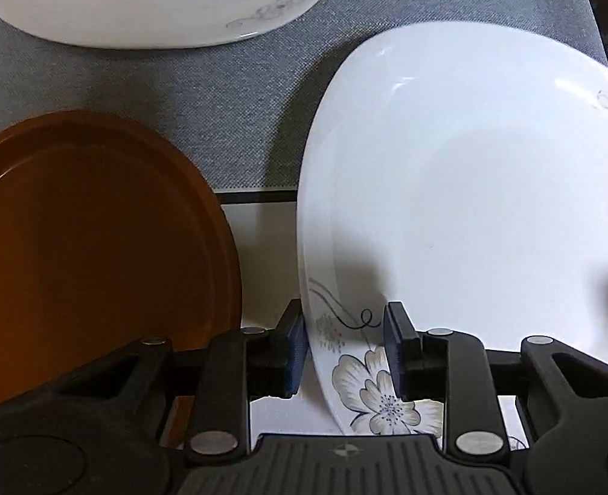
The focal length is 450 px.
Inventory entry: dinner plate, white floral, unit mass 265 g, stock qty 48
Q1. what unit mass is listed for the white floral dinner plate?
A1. The listed unit mass is 265 g.

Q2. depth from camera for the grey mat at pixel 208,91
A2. 0.197 m

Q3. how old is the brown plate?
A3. Can't tell from the photo.

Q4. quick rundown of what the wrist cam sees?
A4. A black two-finger gripper is over a white plate with a floral pattern on its rim. A round brown plate sits to the left, and part of another white dish shows at the top left. The background is grey-blue fabric with a white surface below it.

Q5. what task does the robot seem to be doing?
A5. Probably picking up a plate by its rim.

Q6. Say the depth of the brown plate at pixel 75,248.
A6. 0.177 m

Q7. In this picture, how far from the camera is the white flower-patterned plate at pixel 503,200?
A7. 0.196 m

